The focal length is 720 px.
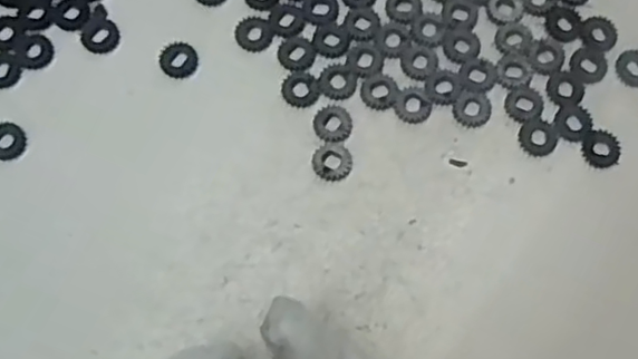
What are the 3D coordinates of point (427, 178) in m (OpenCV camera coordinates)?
(0.030, 0.000, 0.196)

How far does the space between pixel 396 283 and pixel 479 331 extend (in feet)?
0.081

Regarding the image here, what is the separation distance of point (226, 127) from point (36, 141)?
0.053 m

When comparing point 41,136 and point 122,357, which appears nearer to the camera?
point 122,357

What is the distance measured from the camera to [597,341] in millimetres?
181

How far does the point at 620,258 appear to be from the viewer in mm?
187

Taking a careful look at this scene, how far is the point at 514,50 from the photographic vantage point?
0.666ft

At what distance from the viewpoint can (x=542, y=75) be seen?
20.0cm

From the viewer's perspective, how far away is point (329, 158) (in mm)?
199

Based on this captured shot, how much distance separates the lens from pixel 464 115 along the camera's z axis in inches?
7.86

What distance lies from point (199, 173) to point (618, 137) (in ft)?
0.381

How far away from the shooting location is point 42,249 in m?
0.200

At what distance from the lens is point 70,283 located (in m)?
0.196

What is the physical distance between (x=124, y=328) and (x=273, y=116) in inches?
2.73

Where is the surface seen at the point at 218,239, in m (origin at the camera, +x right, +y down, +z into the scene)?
(-0.027, 0.016, 0.195)

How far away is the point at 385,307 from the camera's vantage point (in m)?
0.185

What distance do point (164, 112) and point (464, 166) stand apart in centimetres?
8.5

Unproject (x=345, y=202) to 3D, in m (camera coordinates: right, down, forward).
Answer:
(0.007, 0.006, 0.196)

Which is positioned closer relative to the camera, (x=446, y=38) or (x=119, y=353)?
(x=119, y=353)
